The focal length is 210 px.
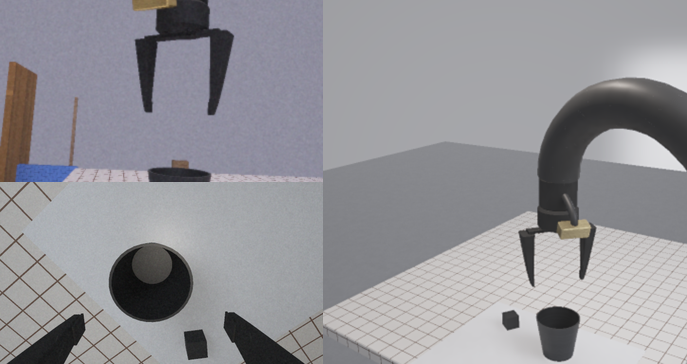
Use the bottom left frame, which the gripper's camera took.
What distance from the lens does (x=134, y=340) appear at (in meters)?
0.338

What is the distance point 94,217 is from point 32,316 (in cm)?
18.2

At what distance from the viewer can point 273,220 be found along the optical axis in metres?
0.284

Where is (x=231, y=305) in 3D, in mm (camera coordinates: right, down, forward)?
(108, 51, 323)

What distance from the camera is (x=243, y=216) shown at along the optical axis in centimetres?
28.1

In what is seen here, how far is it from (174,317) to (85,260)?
15.9 cm

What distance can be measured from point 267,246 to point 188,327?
0.168 meters

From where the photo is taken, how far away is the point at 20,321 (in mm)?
321

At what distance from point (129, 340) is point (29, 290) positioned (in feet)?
0.555

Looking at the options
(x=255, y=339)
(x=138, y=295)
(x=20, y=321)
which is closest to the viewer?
(x=255, y=339)

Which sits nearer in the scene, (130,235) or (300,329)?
(130,235)

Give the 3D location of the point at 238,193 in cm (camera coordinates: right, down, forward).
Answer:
(10.1, -10.3, 27.2)

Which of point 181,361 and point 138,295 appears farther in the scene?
point 181,361

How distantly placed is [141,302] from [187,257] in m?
0.093

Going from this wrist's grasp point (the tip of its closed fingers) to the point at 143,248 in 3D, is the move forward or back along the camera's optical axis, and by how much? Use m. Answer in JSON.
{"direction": "forward", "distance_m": 0.144}

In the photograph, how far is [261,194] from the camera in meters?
0.273

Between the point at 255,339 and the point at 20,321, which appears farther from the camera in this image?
the point at 20,321

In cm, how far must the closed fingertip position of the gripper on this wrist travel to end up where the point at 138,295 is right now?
12.9

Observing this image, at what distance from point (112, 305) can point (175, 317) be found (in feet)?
0.328

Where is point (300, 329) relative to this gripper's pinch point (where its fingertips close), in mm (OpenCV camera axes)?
(232, 60, 198)

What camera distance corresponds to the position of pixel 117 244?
28.8 centimetres

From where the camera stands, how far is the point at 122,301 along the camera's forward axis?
0.771ft

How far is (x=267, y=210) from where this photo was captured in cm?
28.0

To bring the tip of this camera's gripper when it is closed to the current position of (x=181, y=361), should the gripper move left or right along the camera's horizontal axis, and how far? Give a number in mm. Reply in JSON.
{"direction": "right", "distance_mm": 39}

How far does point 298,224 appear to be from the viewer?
0.940ft

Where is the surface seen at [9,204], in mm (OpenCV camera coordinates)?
(-196, -89, 268)

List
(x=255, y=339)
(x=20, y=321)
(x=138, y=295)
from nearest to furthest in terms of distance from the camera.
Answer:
(x=255, y=339), (x=138, y=295), (x=20, y=321)
